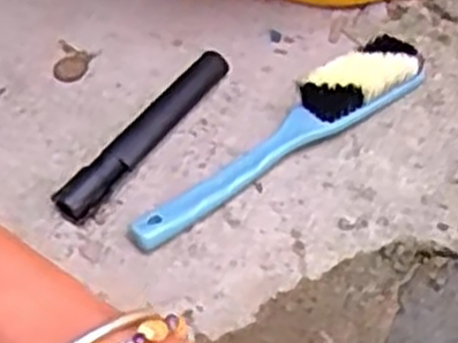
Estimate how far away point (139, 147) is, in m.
0.588
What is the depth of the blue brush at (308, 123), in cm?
58.5
